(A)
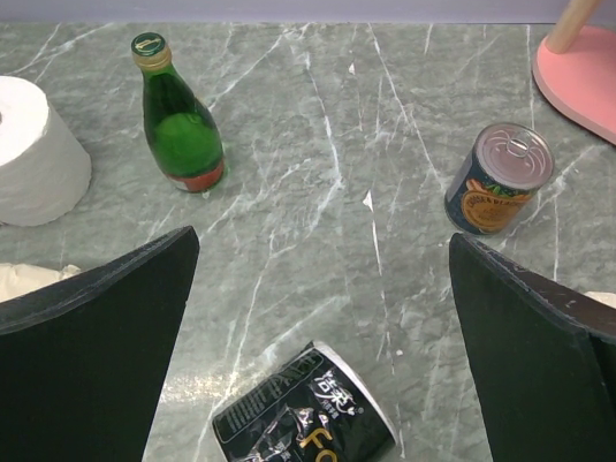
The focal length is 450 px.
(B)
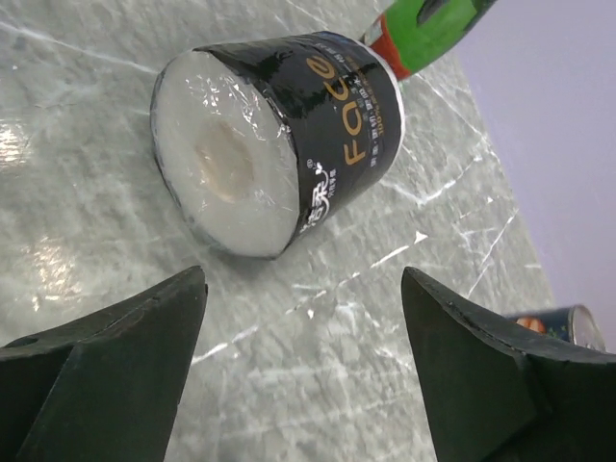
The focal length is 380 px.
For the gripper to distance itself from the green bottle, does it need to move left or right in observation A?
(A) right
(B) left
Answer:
(A) right
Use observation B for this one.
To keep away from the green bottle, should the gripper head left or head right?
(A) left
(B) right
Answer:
(A) left
